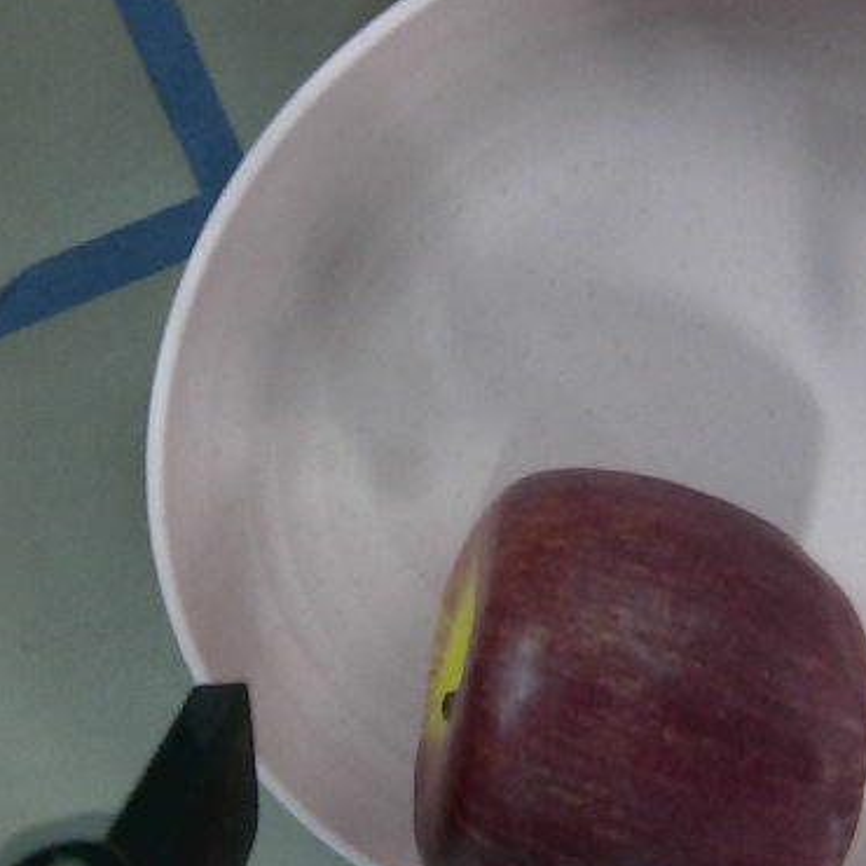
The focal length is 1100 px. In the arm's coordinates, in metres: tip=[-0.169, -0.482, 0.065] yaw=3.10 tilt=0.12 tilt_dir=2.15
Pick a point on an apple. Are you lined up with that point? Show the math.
Apple: pixel (649, 729)
Going straight down, the gripper lands at: (582, 704)
Gap right in the image ≈ 0.008 m
Gap up in the image ≈ 0.001 m
Image right, in the arm's axes = (cos(yaw), sin(yaw)) = (cos(3.10), sin(3.10)) = (-0.999, 0.042)
Image up, in the arm's axes = (-sin(yaw), cos(yaw)) = (-0.042, -0.999)
Move = gap right × image right + gap up × image up = 0.008 × (-0.999, 0.042) + 0.001 × (-0.042, -0.999) = (-0.008, -0.001) m
Goal = tip + move = (-0.169, -0.482) + (-0.008, -0.001) = (-0.177, -0.483) m
Distance to move = √((-0.008)² + (-0.001)²) = 0.008 m
Lined up (within 0.02 m)? 0.008 < 0.02, so yes
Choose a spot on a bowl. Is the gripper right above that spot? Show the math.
Bowl: pixel (768, 197)
Going straight down, the gripper lands at: (582, 704)
Gap right in the image ≈ 0.042 m
Gap up in the image ≈ 0.066 m
Image right, in the arm's axes = (cos(yaw), sin(yaw)) = (cos(3.10), sin(3.10)) = (-0.999, 0.042)
Image up, in the arm's axes = (-sin(yaw), cos(yaw)) = (-0.042, -0.999)
Move = gap right × image right + gap up × image up = 0.042 × (-0.999, 0.042) + 0.066 × (-0.042, -0.999) = (-0.045, -0.064) m
Goal = tip + move = (-0.169, -0.482) + (-0.045, -0.064) = (-0.214, -0.546) m
Distance to move = √((-0.045)² + (-0.064)²) = 0.078 m
Lined up (within 0.02 m)? 0.078 ≥ 0.02, so no
